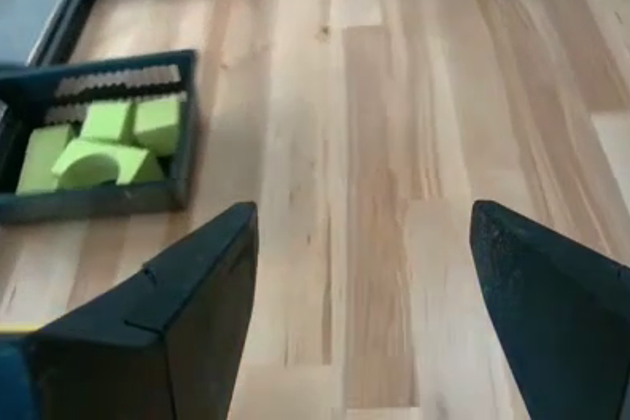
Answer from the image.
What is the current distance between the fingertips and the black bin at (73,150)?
around 29.2 cm
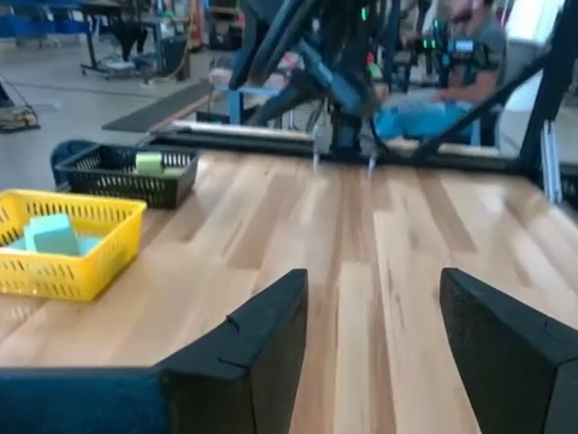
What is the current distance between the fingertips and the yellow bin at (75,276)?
around 33.1 cm
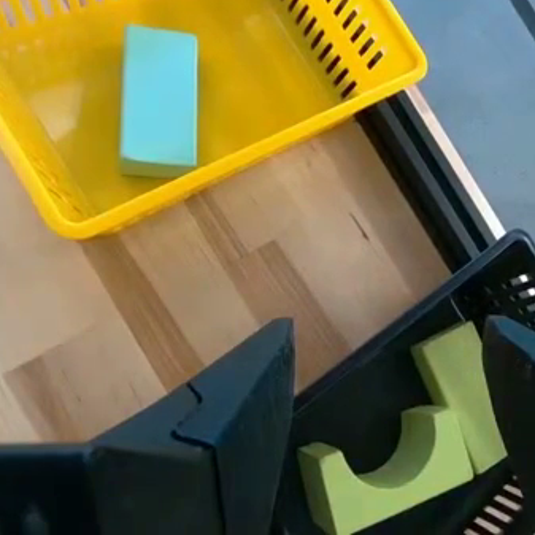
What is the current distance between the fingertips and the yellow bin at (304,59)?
around 18.7 cm
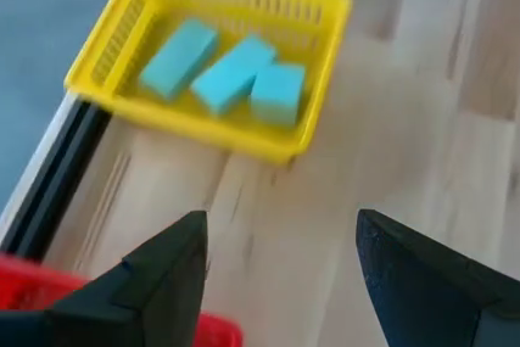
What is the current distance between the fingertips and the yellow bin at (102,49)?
around 20.7 cm
